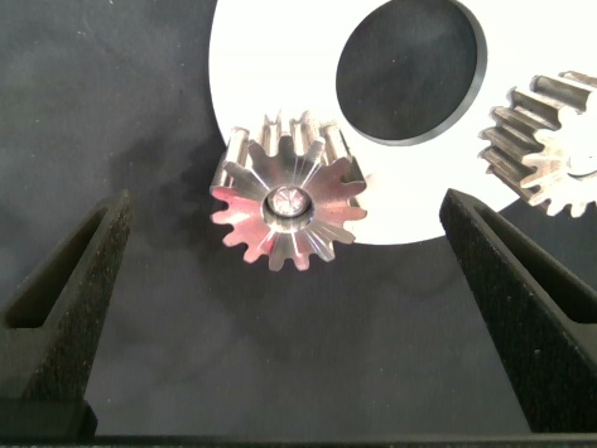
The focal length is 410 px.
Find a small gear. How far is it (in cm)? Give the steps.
Pixel: (564, 153)
Endpoints: (564, 73), (564, 206)
Size in the image = 206 - 73 = 133 px
True size ~ 4.2 cm
Depth = focal length * true size / size in the image = 410 * 4.2 / 133 = 12.9 cm
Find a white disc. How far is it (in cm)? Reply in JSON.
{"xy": [548, 33], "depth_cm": 13.2}
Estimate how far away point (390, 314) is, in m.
0.203
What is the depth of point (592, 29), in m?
0.131
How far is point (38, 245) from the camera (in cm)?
19.1
